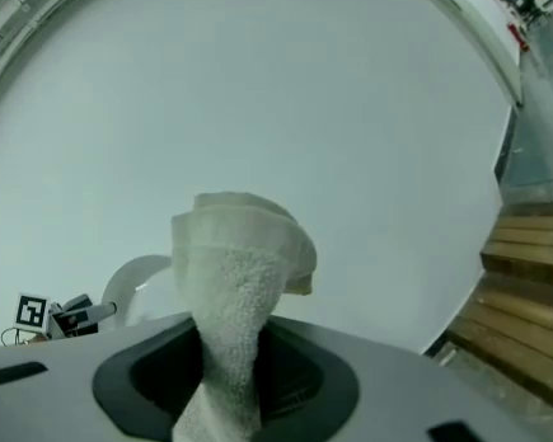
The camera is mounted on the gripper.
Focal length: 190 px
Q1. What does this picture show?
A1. A gripper holds a pale towel over a large white surface, with a round whitish dish and another device to the left and wooden planks to the right.

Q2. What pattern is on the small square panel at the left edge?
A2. It has a black-and-white blocky pattern, like a square code marker.

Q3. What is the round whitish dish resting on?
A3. The large white surface

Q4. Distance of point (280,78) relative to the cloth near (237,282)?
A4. Looks like 63.1 centimeters.

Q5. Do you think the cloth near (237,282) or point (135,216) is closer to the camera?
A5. The cloth near (237,282) is in front.

